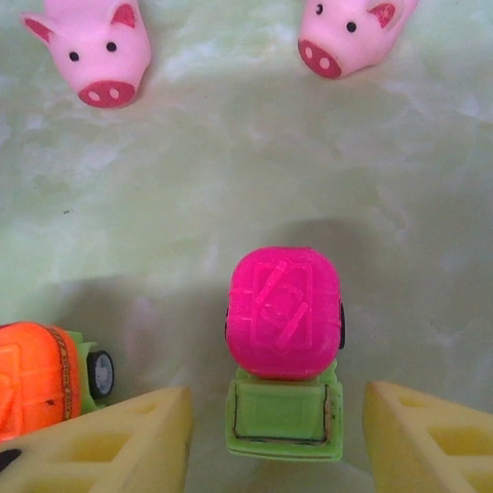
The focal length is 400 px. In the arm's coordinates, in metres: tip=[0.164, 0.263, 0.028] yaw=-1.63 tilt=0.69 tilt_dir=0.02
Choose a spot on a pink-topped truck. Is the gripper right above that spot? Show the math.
Pink-topped truck: pixel (282, 340)
Spot straight below the gripper: (278, 403)
Offset right in the picture ≈ 0.003 m
Offset up in the picture ≈ 0.014 m
Picture right, in the arm's axes = (cos(yaw), sin(yaw)) = (cos(-1.63), sin(-1.63)) = (-0.059, -0.998)
Picture up, in the arm's axes = (-sin(yaw), cos(yaw)) = (0.998, -0.059)
Move = offset right × picture right + offset up × picture up = 0.003 × (-0.059, -0.998) + 0.014 × (0.998, -0.059) = (0.014, -0.004) m
Target = tip + move = (0.164, 0.263) + (0.014, -0.004) = (0.178, 0.259) m
Length of the move = √(0.014² + (-0.004)²) = 0.015 m
Lined up (within 0.02 m)? 0.015 < 0.02, so yes
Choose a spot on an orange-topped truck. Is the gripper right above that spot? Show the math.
Orange-topped truck: pixel (10, 385)
Spot straight below the gripper: (278, 403)
Offset right in the picture ≈ -0.054 m
Offset up in the picture ≈ 0.006 m
Picture right, in the arm's axes = (cos(yaw), sin(yaw)) = (cos(-1.63), sin(-1.63)) = (-0.059, -0.998)
Picture up, in the arm's axes = (-sin(yaw), cos(yaw)) = (0.998, -0.059)
Move = offset right × picture right + offset up × picture up = -0.054 × (-0.059, -0.998) + 0.006 × (0.998, -0.059) = (0.009, 0.054) m
Target = tip + move = (0.164, 0.263) + (0.009, 0.054) = (0.173, 0.317) m
Length of the move = √(0.009² + 0.054²) = 0.055 m
Lined up (within 0.02 m)? 0.055 ≥ 0.02, so no
